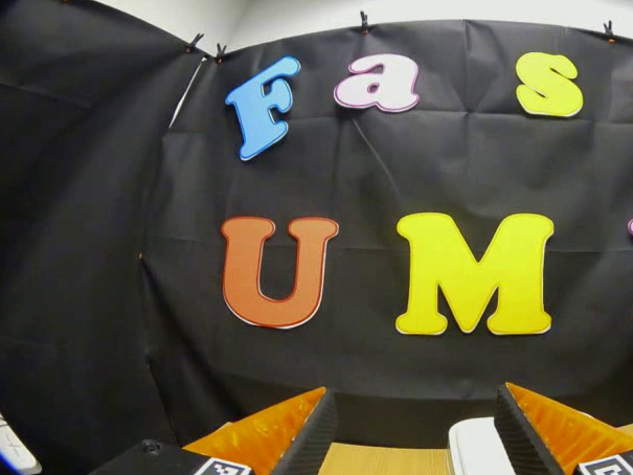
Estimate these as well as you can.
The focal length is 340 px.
the spot at pixel (572, 115) observed depth: 22.8 inches
the spot at pixel (382, 227) observed depth: 28.1 inches
the spot at pixel (467, 151) observed depth: 26.2 inches
the spot at pixel (185, 407) observed depth: 31.4 inches
the spot at pixel (378, 80) observed depth: 30.4 inches
the spot at pixel (420, 256) observed depth: 26.3 inches
